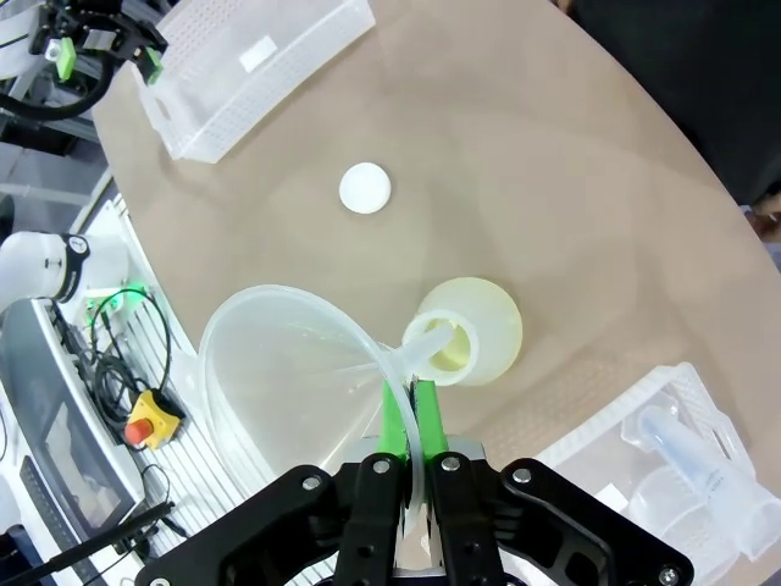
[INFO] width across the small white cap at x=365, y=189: 0.06 m
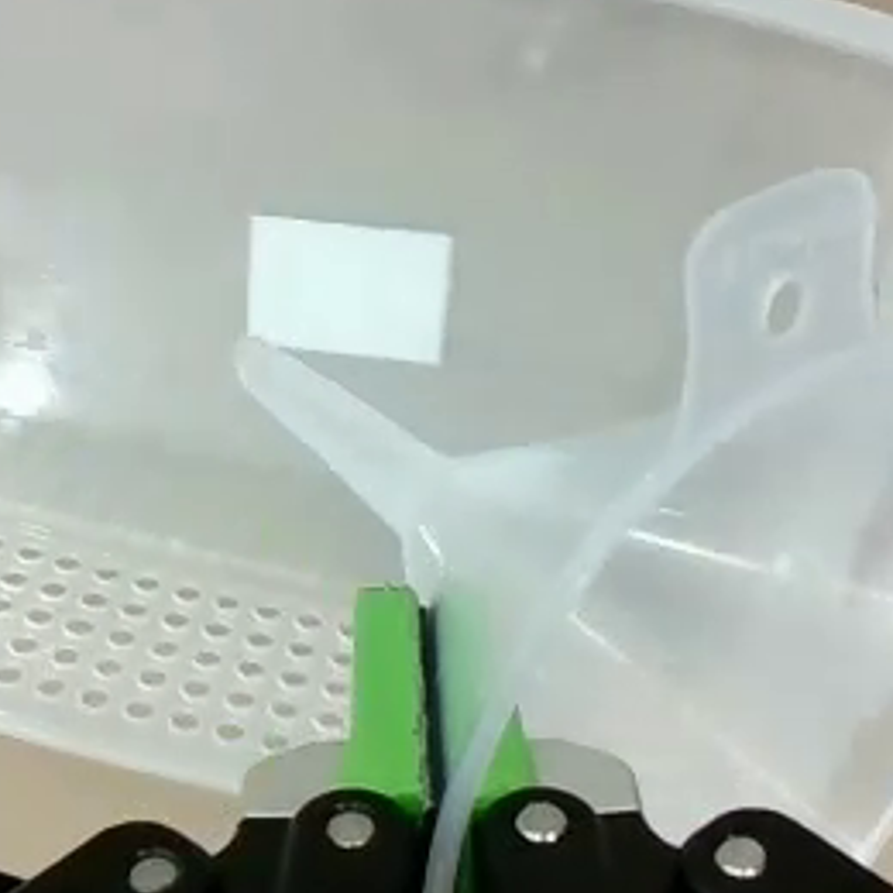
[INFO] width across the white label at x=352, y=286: 0.03 m
